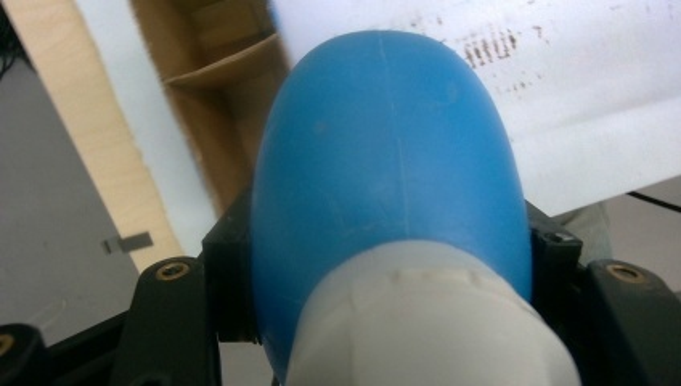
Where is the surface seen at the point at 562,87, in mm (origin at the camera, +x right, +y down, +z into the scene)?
(282, -134, 440)

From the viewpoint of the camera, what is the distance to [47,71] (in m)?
0.43

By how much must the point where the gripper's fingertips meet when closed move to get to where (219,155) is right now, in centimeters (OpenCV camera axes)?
(-12.7, -4.4, 22.2)

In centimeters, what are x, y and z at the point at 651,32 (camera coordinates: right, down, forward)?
(38.5, -19.9, 43.1)

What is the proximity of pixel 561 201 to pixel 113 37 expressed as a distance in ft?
2.00

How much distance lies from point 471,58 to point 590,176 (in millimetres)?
229

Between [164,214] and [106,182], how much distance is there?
85mm

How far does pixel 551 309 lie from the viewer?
0.08 meters

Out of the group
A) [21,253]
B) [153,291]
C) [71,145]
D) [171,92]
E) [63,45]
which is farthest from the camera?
[21,253]

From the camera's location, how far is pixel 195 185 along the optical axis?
0.45m

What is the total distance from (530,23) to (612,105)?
6.08 inches

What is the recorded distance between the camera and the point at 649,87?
1.458 ft

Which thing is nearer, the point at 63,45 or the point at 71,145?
the point at 63,45

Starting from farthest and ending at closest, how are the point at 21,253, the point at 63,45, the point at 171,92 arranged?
the point at 21,253 → the point at 63,45 → the point at 171,92

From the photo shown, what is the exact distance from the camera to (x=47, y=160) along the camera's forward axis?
42.50 inches

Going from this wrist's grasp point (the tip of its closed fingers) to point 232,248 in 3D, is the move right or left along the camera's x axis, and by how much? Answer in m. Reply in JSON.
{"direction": "left", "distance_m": 0.034}

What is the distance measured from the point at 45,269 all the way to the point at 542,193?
144.6 cm

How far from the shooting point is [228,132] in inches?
15.40

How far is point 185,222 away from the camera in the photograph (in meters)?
0.47

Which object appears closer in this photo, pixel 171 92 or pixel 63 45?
pixel 171 92

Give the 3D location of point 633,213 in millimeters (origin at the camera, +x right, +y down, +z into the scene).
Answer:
(964, 65, 1139)

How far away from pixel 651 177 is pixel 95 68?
0.74 m

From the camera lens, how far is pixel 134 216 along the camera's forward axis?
0.47 m

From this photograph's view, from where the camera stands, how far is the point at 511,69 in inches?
17.03

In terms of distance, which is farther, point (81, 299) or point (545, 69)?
point (81, 299)

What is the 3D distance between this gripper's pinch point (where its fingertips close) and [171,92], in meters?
0.23

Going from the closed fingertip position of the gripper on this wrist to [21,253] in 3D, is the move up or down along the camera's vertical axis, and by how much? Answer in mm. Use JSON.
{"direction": "down", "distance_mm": 189}
